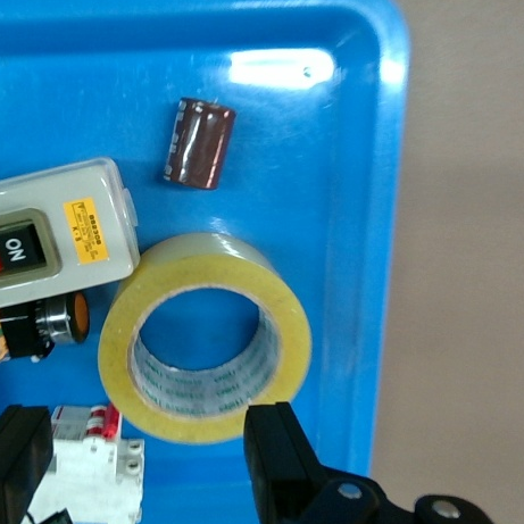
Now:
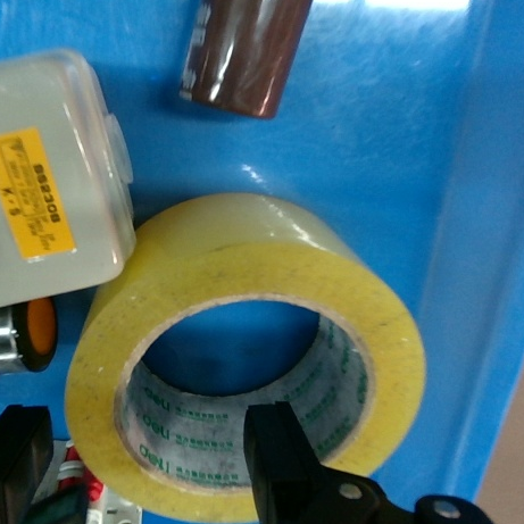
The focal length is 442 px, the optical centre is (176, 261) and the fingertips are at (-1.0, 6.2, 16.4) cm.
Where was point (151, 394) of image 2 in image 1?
[149, 365]
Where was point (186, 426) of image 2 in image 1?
[173, 385]
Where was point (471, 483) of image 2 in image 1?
[367, 416]
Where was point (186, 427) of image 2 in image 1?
[173, 386]
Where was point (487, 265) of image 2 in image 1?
[353, 271]
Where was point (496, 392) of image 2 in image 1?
[370, 353]
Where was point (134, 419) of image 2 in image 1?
[139, 372]
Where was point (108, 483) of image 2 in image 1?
[122, 410]
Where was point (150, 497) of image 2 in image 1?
[149, 422]
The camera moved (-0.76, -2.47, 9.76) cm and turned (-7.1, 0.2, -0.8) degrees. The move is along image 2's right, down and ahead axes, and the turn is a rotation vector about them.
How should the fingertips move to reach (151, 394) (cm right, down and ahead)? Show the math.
Same point in image 1: (149, 365)
Lens distortion: small
Without the rotation = (149, 365) rotated by (7.1, -0.2, 0.8) degrees = (147, 308)
Disparity in y = 308 - 394 = -86 px
Pixels from centre = 308 - 261 = 47 px
Depth = (focal length × move down - pixels from centre × move ahead) / disparity = (442 × (-2.47) - 47 × 9.76) / (-86) = (-1091.74 - 458.72) / (-86) = -1550.46 / (-86) = 18.0 cm
Right of the camera = (x - centre x) × depth / focal length = (151 - 176) × 18.0 / 442 = -1.0 cm
Down from the camera = (y - centre y) × depth / focal length = (394 - 261) × 18.0 / 442 = 5.4 cm
From the fingertips = (right, down, depth) - fingertips = (-1.0, 5.4, 18.0) - (-1.0, 6.2, 16.4) = (0.0, -0.8, 1.6) cm
Between the fingers? no
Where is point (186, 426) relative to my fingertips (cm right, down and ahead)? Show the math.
Same point in image 1: (173, 385)
Lens distortion: small
Without the rotation = (173, 385) rotated by (7.1, -0.2, 0.8) degrees = (170, 328)
Disparity in y = 328 - 426 = -98 px
Pixels from centre = 328 - 261 = 67 px
Depth = (focal length × move down - pixels from centre × move ahead) / disparity = (442 × (-2.47) - 67 × 9.76) / (-98) = (-1091.74 - 653.92) / (-98) = -1745.66 / (-98) = 17.8 cm
Right of the camera = (x - centre x) × depth / focal length = (186 - 176) × 17.8 / 442 = 0.4 cm
Down from the camera = (y - centre y) × depth / focal length = (426 - 261) × 17.8 / 442 = 6.6 cm
From the fingertips = (right, down, depth) - fingertips = (0.4, 6.6, 17.8) - (-1.0, 6.2, 16.4) = (1.4, 0.4, 1.4) cm
Between the fingers? maybe
